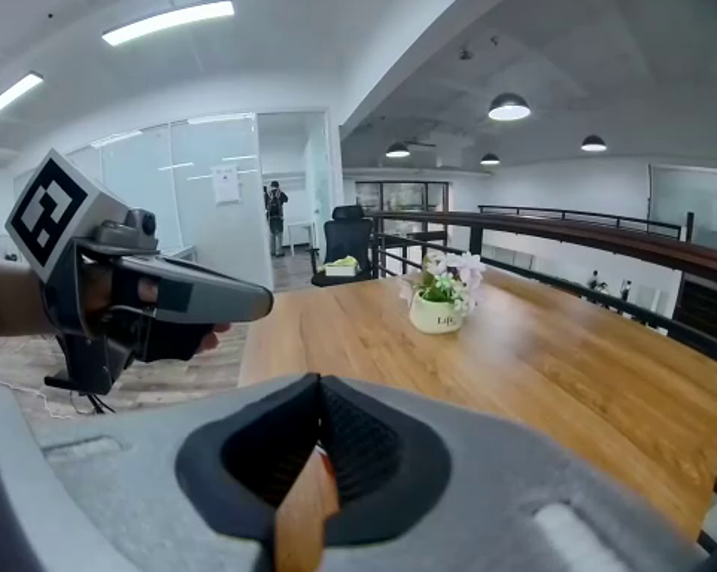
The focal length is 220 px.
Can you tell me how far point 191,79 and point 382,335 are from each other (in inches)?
142.61

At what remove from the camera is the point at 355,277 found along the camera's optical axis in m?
1.96

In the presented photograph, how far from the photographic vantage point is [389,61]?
1.33 meters

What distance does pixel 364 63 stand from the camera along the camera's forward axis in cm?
170.4

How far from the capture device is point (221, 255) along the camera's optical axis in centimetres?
257.9

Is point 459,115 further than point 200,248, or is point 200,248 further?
point 459,115

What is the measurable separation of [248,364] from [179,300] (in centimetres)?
37.4

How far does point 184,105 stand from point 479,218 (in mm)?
3430

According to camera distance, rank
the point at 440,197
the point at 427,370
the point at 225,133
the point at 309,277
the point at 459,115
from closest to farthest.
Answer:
the point at 427,370
the point at 225,133
the point at 309,277
the point at 459,115
the point at 440,197

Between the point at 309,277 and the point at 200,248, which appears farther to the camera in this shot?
the point at 309,277

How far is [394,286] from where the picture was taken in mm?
823

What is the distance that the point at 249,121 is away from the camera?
2.21 m

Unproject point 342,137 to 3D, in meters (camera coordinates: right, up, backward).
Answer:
(-0.184, 2.265, -3.018)

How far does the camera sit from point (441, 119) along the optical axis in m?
4.54

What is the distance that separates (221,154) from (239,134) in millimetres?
348

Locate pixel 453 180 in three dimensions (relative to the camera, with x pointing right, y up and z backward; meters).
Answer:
(2.895, 2.998, -6.119)

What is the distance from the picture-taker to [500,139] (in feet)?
15.70

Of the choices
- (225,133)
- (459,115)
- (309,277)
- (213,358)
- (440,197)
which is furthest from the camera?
(440,197)

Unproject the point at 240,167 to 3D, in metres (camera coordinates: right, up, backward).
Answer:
(-1.465, 1.510, -2.358)

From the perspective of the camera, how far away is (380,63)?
1449mm

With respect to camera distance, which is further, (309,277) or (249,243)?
(309,277)

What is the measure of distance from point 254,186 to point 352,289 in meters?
2.49

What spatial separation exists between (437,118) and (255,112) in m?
4.39
